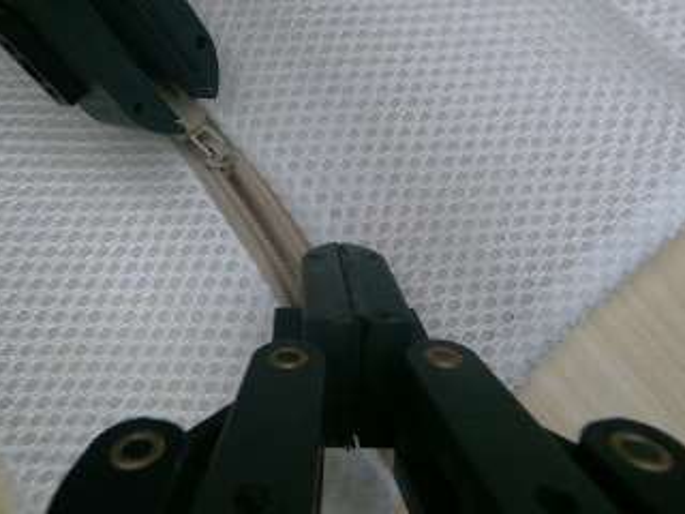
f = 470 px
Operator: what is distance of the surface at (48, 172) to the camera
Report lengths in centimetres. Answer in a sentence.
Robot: The surface at (48, 172) has a depth from the camera of 12 cm.
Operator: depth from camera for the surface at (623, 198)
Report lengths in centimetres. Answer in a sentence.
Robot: From where the picture was taken, the surface at (623, 198) is about 13 cm away.
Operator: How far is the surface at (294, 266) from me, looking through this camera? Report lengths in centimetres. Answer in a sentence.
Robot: The surface at (294, 266) has a depth from the camera of 10 cm.
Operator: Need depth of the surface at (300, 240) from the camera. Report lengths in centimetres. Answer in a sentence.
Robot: Seen from the camera, the surface at (300, 240) lies at a depth of 11 cm.
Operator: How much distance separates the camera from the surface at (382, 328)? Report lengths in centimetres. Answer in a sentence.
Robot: The surface at (382, 328) appears at a camera distance of 7 cm.
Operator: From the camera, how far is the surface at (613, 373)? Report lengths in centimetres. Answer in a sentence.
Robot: The z-distance from the camera to the surface at (613, 373) is 12 cm.
